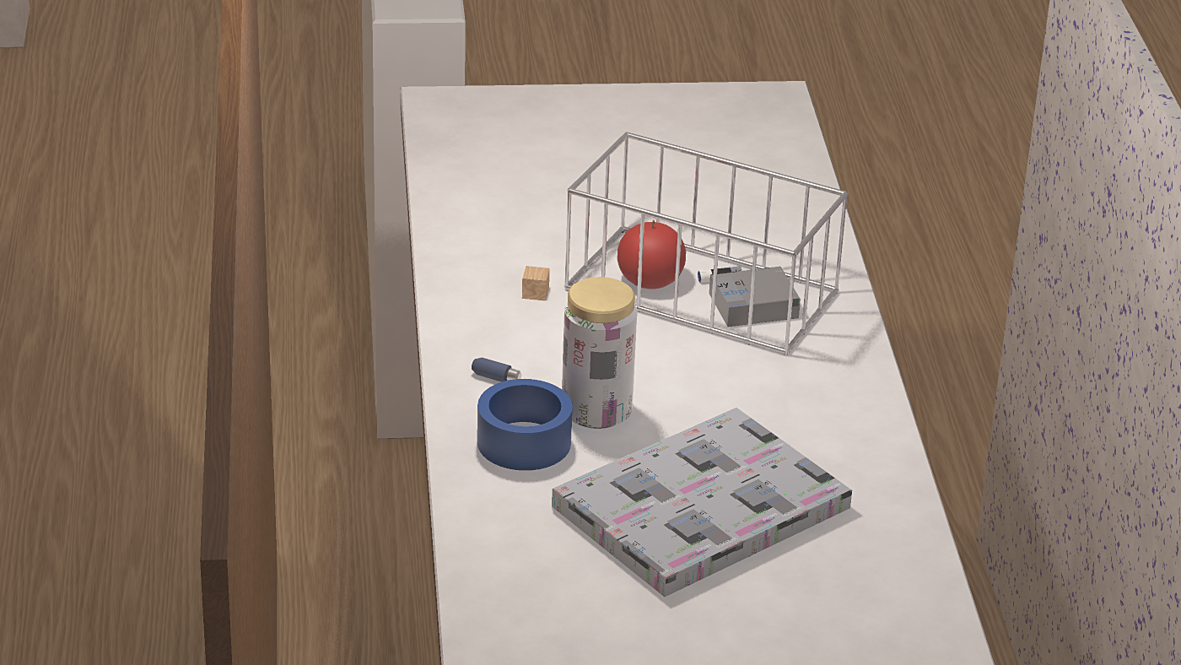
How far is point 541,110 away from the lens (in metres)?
3.573

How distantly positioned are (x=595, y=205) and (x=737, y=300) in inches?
11.53

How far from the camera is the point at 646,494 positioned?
2.859 metres

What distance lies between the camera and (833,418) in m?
3.025

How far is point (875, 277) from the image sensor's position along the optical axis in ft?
15.485

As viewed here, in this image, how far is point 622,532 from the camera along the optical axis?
2803 mm

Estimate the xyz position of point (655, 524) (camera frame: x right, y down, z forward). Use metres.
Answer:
(0.065, 0.192, 2.817)

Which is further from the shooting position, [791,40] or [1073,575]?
[791,40]

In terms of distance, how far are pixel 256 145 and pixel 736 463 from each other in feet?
2.503

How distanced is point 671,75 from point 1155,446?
2215 mm

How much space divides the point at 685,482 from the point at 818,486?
0.448 ft

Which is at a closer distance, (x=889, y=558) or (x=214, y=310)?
(x=214, y=310)

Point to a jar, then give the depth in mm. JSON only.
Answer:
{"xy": [600, 351], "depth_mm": 2932}

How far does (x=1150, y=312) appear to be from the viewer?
127.19 inches

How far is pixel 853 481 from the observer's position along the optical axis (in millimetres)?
2930

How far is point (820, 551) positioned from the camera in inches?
111.37

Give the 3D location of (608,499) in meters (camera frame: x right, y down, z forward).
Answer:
(0.018, 0.169, 2.849)

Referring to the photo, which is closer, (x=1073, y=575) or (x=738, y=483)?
(x=738, y=483)
